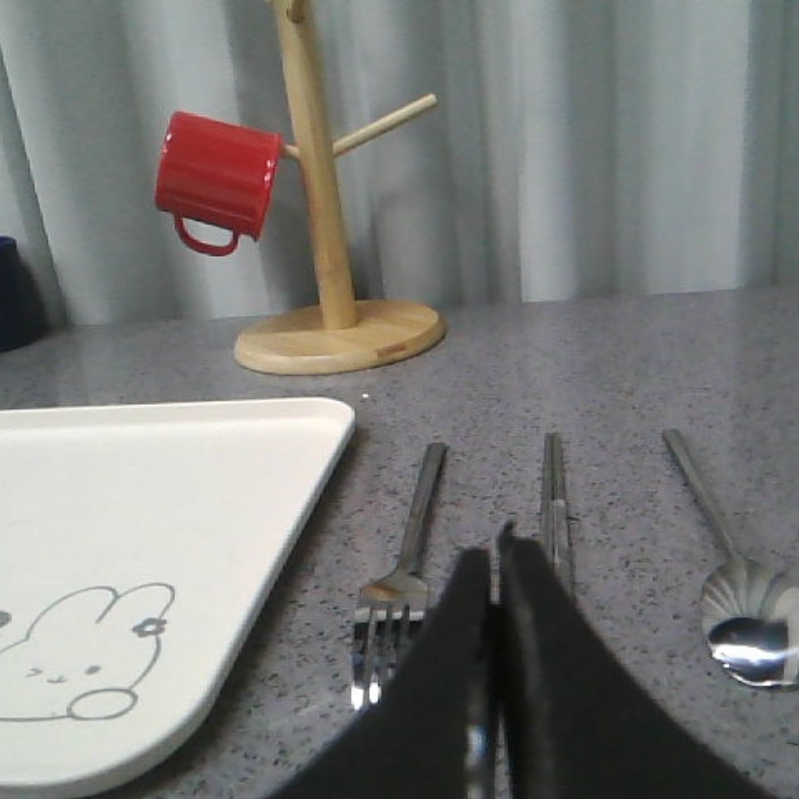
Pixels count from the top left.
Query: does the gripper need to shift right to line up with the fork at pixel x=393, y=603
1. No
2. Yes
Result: 1
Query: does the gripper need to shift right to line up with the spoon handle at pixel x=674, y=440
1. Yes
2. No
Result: 1
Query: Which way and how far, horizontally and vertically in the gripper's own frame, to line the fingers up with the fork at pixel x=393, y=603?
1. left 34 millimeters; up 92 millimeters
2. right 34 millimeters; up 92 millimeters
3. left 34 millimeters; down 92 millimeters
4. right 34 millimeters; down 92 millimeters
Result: 3
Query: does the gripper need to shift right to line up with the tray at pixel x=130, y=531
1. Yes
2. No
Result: 2
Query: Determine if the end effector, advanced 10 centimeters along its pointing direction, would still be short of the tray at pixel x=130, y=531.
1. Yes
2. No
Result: 1
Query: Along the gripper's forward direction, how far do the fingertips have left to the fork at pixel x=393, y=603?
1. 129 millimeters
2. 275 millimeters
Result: 1
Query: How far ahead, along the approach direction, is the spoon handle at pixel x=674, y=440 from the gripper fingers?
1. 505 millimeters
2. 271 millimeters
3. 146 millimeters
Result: 2
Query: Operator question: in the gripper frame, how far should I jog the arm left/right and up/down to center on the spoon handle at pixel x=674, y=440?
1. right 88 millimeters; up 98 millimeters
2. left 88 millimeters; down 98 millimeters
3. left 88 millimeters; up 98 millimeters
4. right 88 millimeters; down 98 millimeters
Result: 4
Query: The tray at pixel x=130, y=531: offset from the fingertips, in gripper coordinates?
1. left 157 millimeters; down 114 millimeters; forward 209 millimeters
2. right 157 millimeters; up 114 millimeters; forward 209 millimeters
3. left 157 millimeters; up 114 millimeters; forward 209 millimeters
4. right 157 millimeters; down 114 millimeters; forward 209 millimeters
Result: 1
